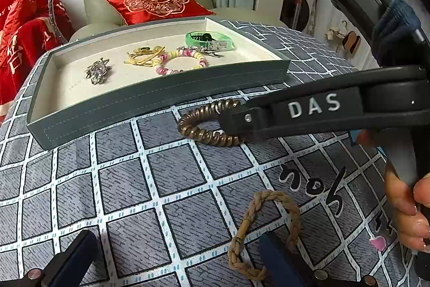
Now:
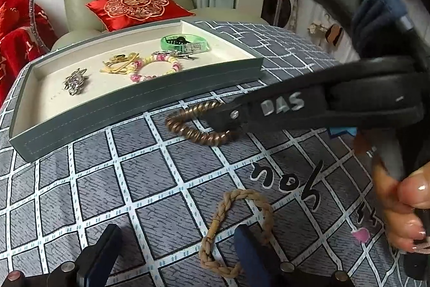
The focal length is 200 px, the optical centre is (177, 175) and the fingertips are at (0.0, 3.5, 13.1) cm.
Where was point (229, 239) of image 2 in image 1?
[257, 240]
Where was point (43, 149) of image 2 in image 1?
[62, 137]
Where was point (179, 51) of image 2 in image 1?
[205, 48]
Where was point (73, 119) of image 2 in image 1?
[96, 108]
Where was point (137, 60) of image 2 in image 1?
[162, 54]
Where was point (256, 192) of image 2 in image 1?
[285, 194]
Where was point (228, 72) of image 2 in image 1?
[254, 72]
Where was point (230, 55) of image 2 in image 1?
[256, 55]
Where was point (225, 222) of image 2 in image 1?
[254, 222]
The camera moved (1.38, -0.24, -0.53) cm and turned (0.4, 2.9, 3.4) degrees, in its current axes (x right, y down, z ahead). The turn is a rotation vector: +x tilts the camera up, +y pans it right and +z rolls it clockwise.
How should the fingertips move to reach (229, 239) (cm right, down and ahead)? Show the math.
Same point in image 1: (257, 240)
Lens distortion: too large to triangulate
Depth: about 12.1 cm
Right of the camera: about 3.3 cm
Down from the camera: about 4.1 cm
From the fingertips = (right, down, depth) - fingertips = (3.3, 4.1, 12.1) - (0.0, 3.5, 13.1) = (3.3, 0.6, -1.0) cm
Between the fingers? maybe
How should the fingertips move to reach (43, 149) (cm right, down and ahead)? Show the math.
Same point in image 1: (62, 137)
Lens distortion: too large to triangulate
Depth: about 15.5 cm
Right of the camera: about -12.6 cm
Down from the camera: about -2.4 cm
From the fingertips = (right, down, depth) - fingertips = (-12.6, -2.4, 15.5) - (0.0, 3.5, 13.1) = (-12.6, -5.9, 2.4) cm
Between the fingers? no
